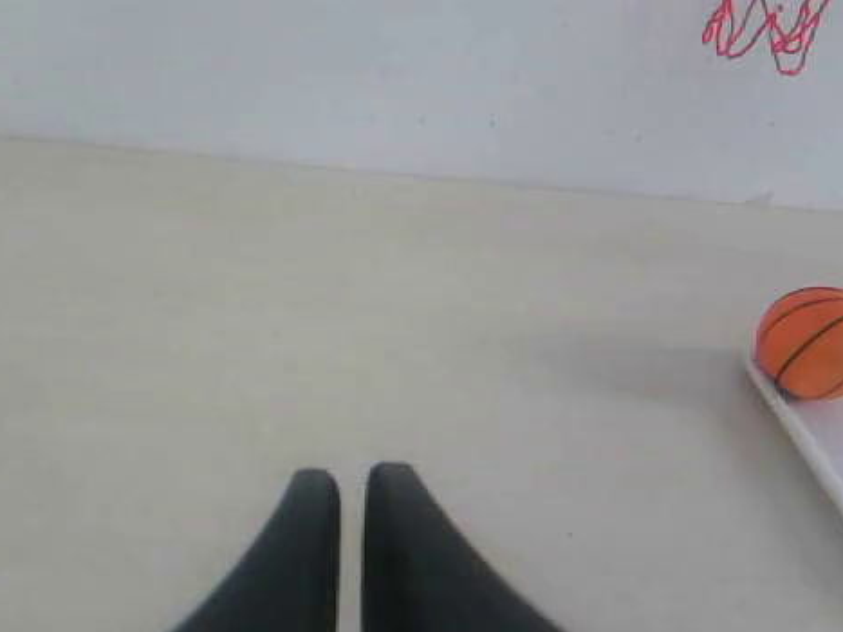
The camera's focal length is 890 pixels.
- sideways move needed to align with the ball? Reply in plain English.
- 23.3 cm right to line up with the ball.
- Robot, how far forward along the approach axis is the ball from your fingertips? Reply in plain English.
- Still 31.8 cm.
